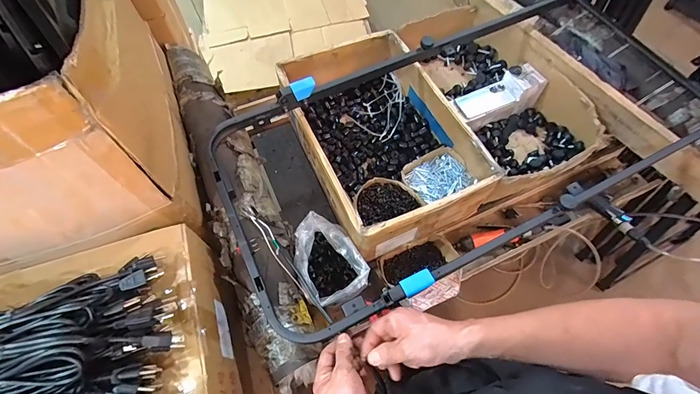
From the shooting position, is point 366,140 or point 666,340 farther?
point 366,140

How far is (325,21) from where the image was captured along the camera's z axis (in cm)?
218.9

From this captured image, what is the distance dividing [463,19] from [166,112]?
975mm

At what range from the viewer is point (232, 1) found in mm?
2256

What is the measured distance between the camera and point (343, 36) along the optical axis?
2.106 metres

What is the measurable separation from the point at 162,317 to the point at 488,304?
1.313 m

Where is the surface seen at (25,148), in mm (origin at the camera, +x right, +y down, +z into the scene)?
(-383, -57, 412)

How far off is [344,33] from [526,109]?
141.6 centimetres

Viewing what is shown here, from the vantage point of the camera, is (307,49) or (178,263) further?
(307,49)

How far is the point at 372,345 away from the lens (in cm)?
52.3

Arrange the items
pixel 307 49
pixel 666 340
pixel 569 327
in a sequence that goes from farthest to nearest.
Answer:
pixel 307 49
pixel 569 327
pixel 666 340

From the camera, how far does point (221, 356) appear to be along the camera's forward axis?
57.5cm

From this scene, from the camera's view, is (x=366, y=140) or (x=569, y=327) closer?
(x=569, y=327)

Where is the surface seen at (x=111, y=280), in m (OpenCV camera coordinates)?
(-0.356, 0.124, 0.522)

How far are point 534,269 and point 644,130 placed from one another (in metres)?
0.779

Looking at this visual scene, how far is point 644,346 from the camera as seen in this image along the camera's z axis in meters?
0.370

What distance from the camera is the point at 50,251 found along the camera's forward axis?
566 mm

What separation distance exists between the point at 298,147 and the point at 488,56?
0.684 m

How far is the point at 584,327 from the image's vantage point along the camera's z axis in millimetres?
412

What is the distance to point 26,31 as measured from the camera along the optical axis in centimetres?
35.2

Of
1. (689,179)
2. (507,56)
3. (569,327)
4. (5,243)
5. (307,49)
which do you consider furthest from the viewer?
(307,49)

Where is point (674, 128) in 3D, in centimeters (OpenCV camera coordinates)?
(79.2, -16.8, 85.5)

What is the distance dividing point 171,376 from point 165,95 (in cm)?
52.1
